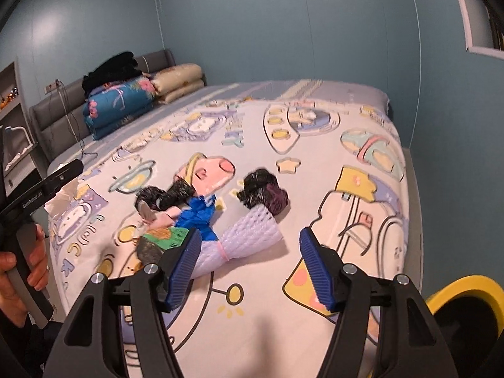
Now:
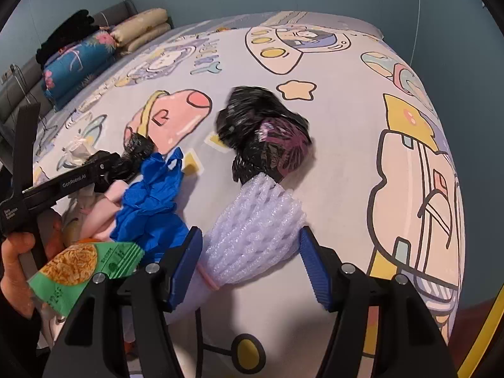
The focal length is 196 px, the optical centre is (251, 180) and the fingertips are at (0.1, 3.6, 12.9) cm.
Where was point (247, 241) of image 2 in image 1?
[246, 238]
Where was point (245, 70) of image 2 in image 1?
[259, 147]
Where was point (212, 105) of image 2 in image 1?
[235, 171]
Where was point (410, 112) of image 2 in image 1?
[359, 177]
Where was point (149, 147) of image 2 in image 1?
[192, 190]
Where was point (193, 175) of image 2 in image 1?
[220, 210]
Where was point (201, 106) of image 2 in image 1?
[228, 171]
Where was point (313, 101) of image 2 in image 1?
[295, 174]
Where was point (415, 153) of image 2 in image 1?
[348, 203]
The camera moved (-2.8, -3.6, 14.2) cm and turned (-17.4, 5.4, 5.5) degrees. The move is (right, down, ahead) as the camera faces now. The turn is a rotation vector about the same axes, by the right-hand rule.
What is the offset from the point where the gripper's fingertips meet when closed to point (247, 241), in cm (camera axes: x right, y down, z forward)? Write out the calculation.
Match in image 1: (246, 238)
Lens distortion: small
With the camera's turn undone = (246, 238) rotated by (17.4, -5.4, -5.5) degrees = (230, 178)
Parallax in y = 178 − 241 = -63 px
Pixels from centre = 178 − 180 = -2 px
Depth = (focal length × move down − pixels from centre × move ahead) ÷ parallax = (196 × (-3.6) − (-2) × 14.2) ÷ (-63) = (-705.6 − (-28.4)) ÷ (-63) = -677.2 ÷ (-63) = 10.7 cm
Right of the camera = (x − centre x) × depth ÷ focal length = (247 − 251) × 10.7 ÷ 196 = -0.2 cm
Down from the camera = (y − centre y) × depth ÷ focal length = (241 − 180) × 10.7 ÷ 196 = 3.3 cm
From the fingertips = (right, down, depth) − fingertips = (-0.2, 3.3, 10.7) − (0.1, 3.6, 12.9) = (-0.3, -0.3, -2.2) cm
Between the fingers? yes
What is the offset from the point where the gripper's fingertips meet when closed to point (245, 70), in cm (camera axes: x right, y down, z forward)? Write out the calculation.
Match in image 1: (259, 147)
Lens distortion: too large to triangulate
Depth by eye ≈ 27.9 cm
Right of the camera ≈ -0.9 cm
Down from the camera ≈ -17.5 cm
From the fingertips = (right, down, depth) − fingertips = (-0.9, -17.5, 27.9) − (0.1, 3.6, 12.9) = (-1.0, -21.1, 15.0) cm
Between the fingers? no
